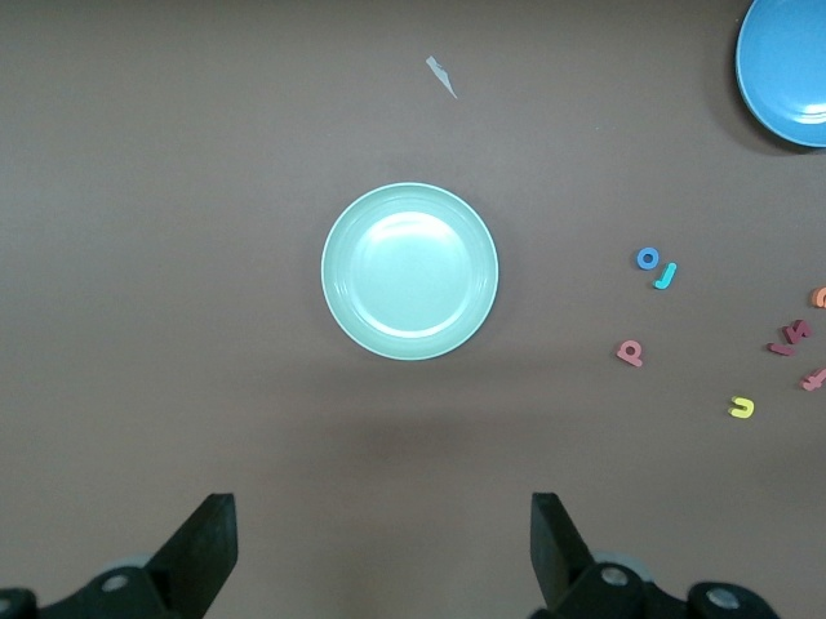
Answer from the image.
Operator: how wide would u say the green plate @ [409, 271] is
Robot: I'd estimate 196 millimeters.
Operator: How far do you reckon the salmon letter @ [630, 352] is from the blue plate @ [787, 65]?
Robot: Estimated: 357 millimeters.
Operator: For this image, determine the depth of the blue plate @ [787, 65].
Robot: 544 millimeters, roughly.
